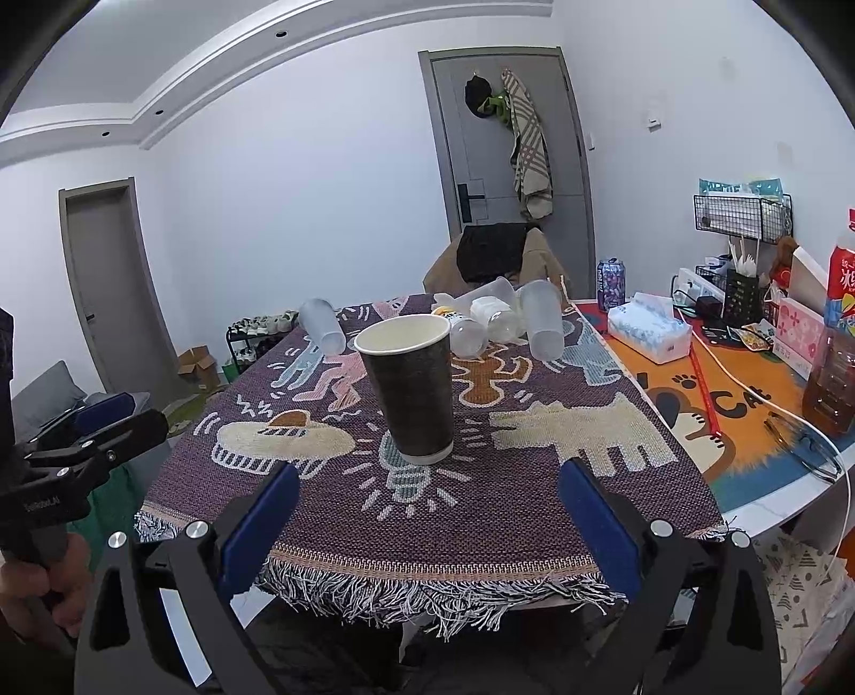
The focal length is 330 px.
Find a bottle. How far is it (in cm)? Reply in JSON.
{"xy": [467, 334], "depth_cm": 51.3}
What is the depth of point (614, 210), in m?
1.381
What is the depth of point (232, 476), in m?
0.342
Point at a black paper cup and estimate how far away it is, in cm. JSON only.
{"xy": [405, 350], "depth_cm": 26.0}
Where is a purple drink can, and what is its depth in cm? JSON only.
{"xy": [609, 271], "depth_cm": 59.5}
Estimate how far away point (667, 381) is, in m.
0.383
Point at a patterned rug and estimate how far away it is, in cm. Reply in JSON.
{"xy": [473, 537], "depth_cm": 24.1}
